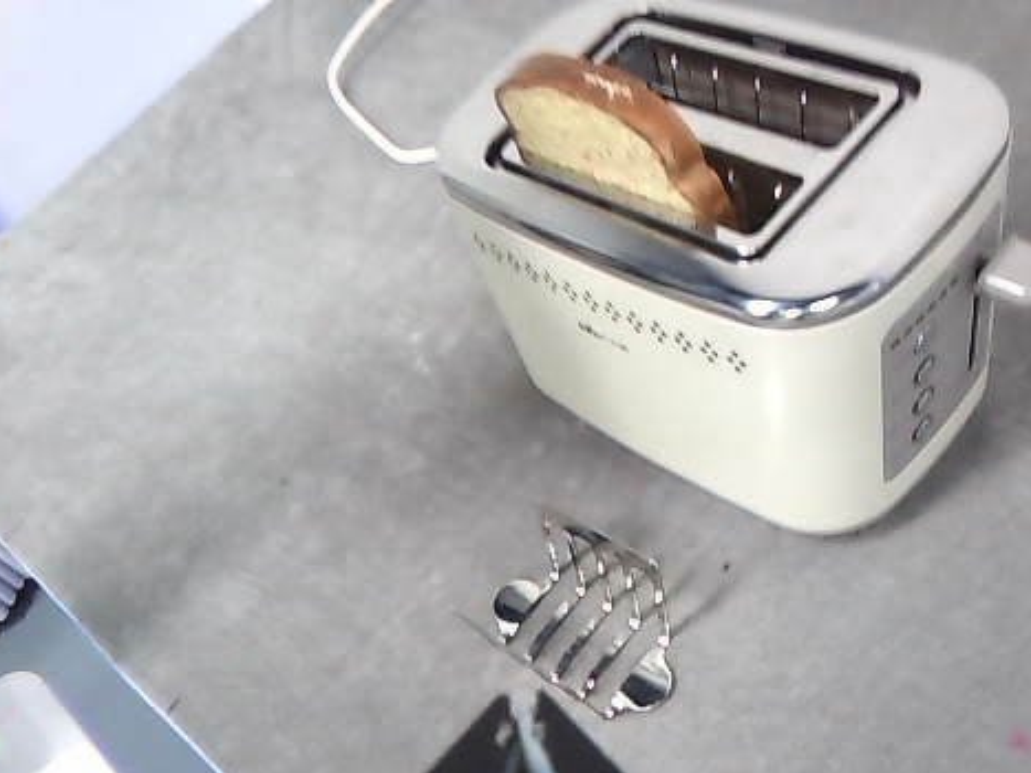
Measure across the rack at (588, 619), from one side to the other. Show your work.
Actual span ~ 8.5 cm
Edges: (554, 685), (641, 555)
Span in pixels = sqrt((641 - 554)**2 + (685 - 555)**2) = 156 px
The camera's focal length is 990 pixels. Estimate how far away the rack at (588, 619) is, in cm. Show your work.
Distance from the camera = focal length * actual span / span in pixels = 990 * 8.5 / 156 = 53.9 cm
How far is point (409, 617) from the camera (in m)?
0.566
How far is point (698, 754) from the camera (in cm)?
47.6
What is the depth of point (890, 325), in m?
0.386
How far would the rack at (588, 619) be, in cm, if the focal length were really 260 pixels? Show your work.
Distance from the camera = focal length * actual span / span in pixels = 260 * 8.5 / 156 = 14.2 cm
